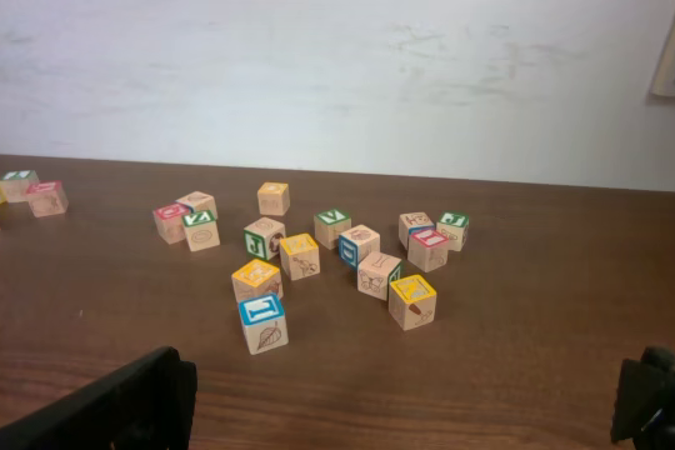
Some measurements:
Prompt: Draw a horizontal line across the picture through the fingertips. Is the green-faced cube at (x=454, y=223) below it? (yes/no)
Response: No.

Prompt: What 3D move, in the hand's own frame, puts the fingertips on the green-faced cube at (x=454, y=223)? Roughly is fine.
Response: Right by 3in; down by 4in; forward by 13in.

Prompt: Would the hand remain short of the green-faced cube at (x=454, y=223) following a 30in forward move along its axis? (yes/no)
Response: No.

